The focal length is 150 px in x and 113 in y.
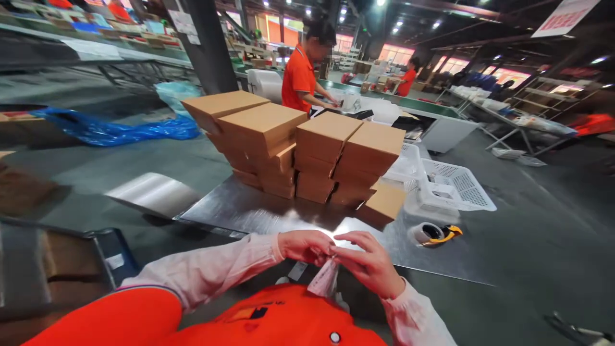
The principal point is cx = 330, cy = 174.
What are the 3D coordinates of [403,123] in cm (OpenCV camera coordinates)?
(50.1, -46.4, 104.1)

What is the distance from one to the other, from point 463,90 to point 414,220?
602.9 cm

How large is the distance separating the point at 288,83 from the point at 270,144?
3.584ft

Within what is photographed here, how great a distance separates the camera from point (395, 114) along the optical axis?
1.61 meters

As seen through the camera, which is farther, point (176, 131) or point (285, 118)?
point (176, 131)

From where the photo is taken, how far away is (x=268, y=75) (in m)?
1.61

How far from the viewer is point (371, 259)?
23.4cm

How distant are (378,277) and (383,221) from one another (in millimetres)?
417

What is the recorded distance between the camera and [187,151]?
1.83 metres

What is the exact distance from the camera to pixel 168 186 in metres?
1.07

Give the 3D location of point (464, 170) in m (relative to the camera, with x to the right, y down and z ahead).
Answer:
(0.806, -0.031, 0.918)

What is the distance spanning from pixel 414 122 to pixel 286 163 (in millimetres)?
1018

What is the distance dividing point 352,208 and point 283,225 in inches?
12.25

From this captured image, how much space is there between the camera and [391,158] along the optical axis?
37.7 centimetres

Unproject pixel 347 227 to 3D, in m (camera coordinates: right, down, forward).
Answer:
(0.071, 0.297, 0.644)

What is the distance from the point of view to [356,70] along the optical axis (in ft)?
19.42

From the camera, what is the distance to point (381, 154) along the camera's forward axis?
0.38m

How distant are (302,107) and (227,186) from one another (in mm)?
1111

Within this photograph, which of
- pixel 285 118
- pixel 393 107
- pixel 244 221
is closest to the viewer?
pixel 285 118

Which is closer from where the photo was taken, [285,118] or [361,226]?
[285,118]

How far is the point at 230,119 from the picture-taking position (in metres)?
0.38

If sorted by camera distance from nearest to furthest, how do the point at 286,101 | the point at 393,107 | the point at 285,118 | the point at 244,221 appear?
the point at 285,118 < the point at 244,221 < the point at 286,101 < the point at 393,107

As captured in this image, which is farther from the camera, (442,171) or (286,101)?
(286,101)
